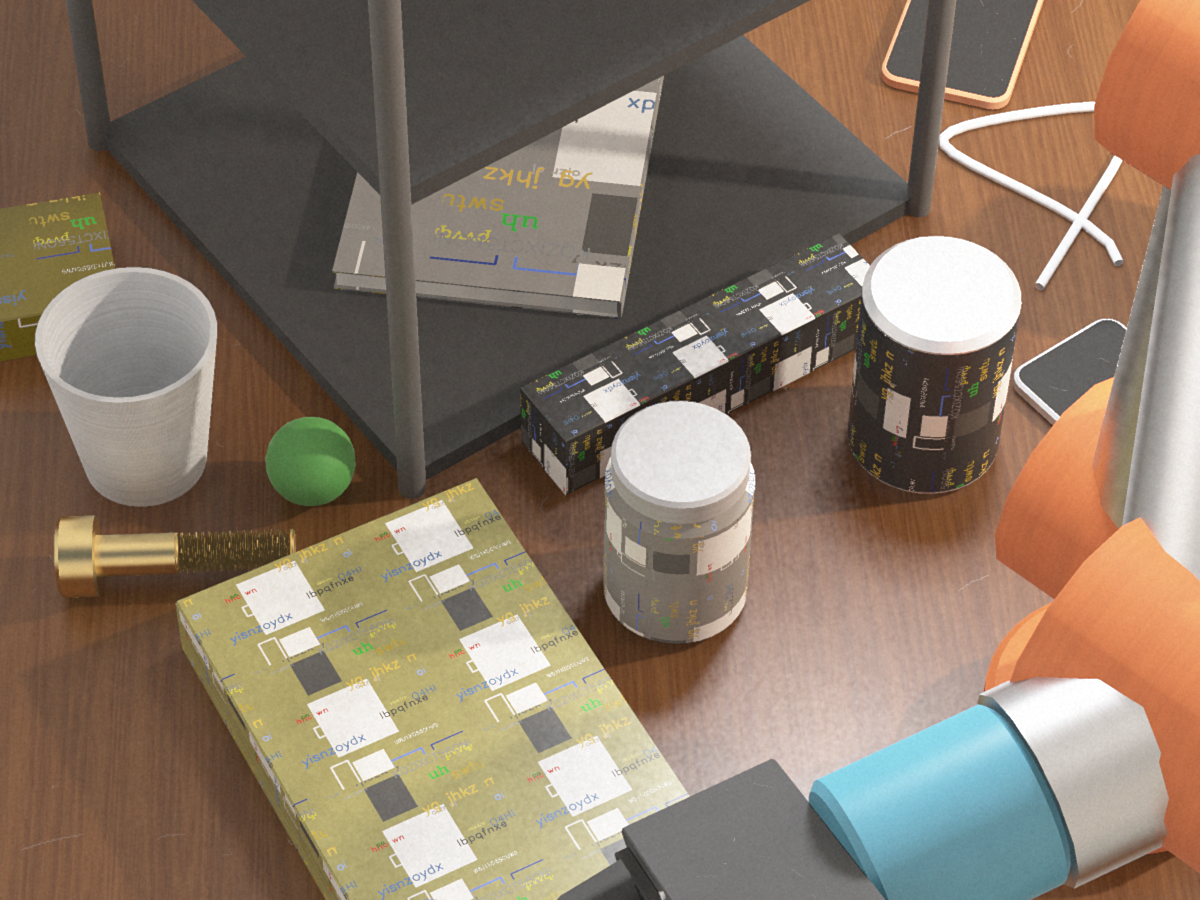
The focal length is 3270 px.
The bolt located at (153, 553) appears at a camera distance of 5.0 feet.
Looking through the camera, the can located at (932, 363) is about 4.9 feet away.
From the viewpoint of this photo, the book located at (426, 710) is 4.8 feet away.
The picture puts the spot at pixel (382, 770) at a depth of 4.7 feet.
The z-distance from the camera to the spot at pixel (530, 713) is 4.8 feet.
